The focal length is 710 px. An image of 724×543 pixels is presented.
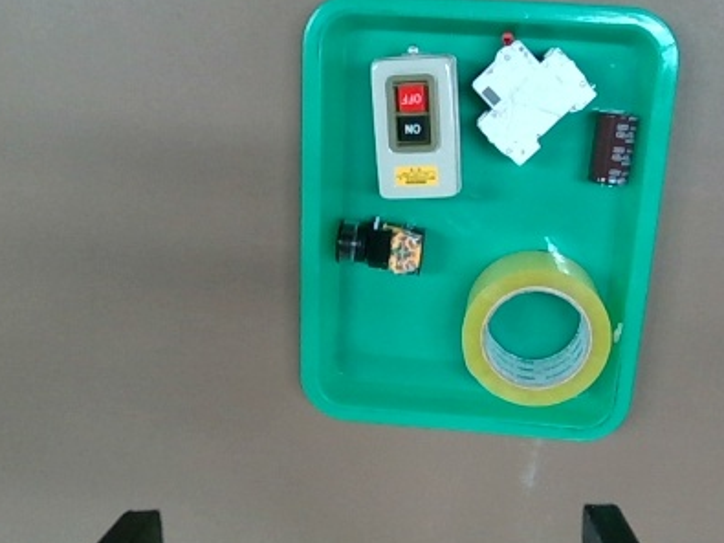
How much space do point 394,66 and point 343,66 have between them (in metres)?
0.064

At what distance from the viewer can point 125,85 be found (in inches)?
22.37

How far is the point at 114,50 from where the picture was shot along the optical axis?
1.840 ft

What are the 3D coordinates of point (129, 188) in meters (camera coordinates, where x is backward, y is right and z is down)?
(-0.594, -0.188, -0.068)

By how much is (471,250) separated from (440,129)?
0.376ft

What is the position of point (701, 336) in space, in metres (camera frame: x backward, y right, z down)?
(-0.551, 0.273, 0.053)

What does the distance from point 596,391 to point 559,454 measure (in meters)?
0.072

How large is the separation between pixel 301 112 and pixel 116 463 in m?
0.372

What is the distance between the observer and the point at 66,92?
0.578 m

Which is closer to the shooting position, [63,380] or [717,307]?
[717,307]

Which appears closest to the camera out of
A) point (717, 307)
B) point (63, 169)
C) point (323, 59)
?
point (323, 59)

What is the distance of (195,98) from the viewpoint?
56.1 cm

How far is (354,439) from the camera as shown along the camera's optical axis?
0.630m

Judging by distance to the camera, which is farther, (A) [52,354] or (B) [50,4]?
(A) [52,354]

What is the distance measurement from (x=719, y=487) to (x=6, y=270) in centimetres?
64.1

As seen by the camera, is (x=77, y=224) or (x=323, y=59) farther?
(x=77, y=224)

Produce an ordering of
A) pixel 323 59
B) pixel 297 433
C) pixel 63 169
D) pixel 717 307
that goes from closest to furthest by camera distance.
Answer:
pixel 323 59 → pixel 717 307 → pixel 63 169 → pixel 297 433

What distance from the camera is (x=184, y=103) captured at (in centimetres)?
56.5

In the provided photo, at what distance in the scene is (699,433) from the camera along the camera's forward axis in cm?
57.6

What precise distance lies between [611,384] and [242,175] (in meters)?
0.337

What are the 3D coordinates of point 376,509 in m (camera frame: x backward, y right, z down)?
(-0.649, 0.014, 0.214)

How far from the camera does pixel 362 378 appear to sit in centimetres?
60.8

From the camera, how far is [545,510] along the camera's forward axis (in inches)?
24.48
